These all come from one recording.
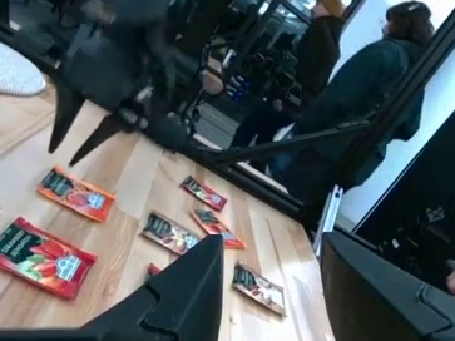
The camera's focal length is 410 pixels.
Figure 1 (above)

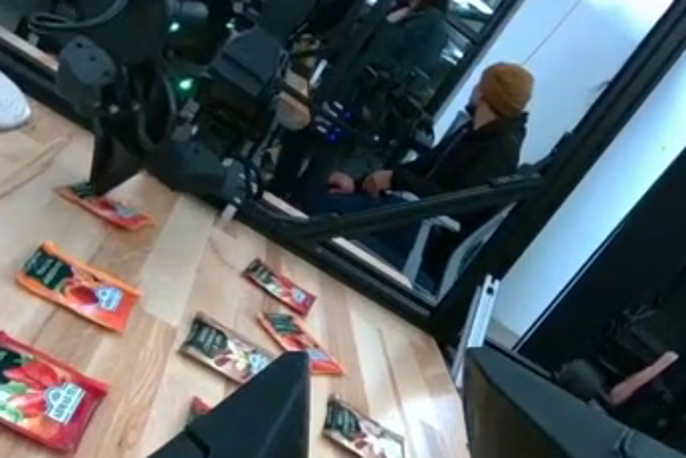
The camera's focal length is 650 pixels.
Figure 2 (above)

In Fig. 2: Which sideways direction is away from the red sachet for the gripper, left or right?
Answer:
right
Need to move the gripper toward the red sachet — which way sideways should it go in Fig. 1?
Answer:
left
